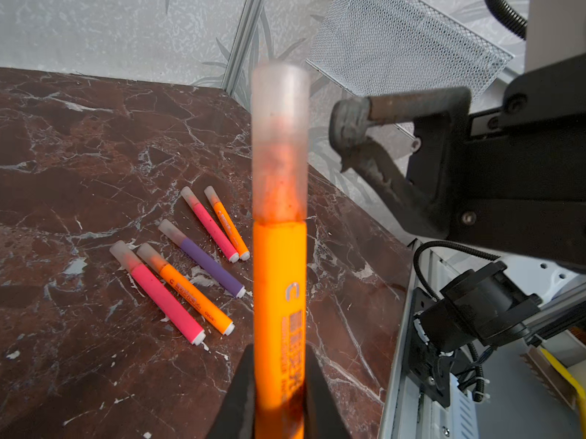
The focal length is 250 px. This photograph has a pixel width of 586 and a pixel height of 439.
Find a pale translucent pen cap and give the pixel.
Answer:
(280,145)

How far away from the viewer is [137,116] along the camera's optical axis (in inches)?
17.40

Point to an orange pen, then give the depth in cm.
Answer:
(279, 304), 6.5 cm

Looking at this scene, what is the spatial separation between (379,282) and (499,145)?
38.9cm

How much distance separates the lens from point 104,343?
0.204 meters

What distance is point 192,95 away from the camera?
612 mm

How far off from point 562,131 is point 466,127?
0.038 m

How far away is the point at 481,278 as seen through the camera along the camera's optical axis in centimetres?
33.4

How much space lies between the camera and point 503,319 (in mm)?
314

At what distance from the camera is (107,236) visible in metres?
0.267

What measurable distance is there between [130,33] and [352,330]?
689mm

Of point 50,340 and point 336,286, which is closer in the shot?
point 50,340

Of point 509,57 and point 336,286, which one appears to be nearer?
point 336,286

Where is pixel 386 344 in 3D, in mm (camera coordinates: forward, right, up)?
(371, 136, -171)

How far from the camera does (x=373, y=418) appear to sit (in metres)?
0.284

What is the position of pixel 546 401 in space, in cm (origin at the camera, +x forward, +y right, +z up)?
(45.8, 44.4, -29.9)

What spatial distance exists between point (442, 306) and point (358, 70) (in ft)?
1.738

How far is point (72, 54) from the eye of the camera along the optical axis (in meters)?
0.443
